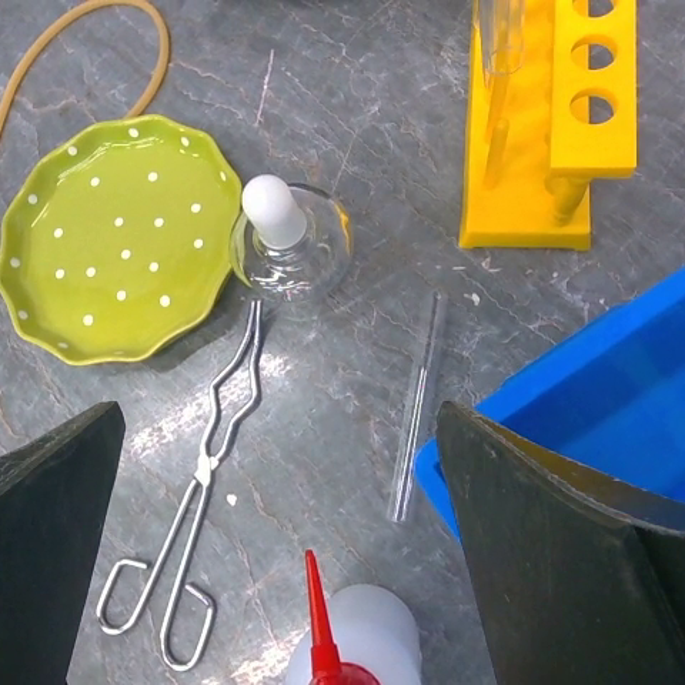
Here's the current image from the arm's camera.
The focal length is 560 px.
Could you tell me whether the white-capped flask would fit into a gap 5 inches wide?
Yep.
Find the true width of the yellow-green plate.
7.6 inches.
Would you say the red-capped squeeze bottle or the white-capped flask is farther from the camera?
The white-capped flask.
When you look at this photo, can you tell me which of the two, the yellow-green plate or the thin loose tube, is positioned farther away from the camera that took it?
The yellow-green plate.
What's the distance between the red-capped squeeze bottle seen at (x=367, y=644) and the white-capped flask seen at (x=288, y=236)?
8.1 inches.
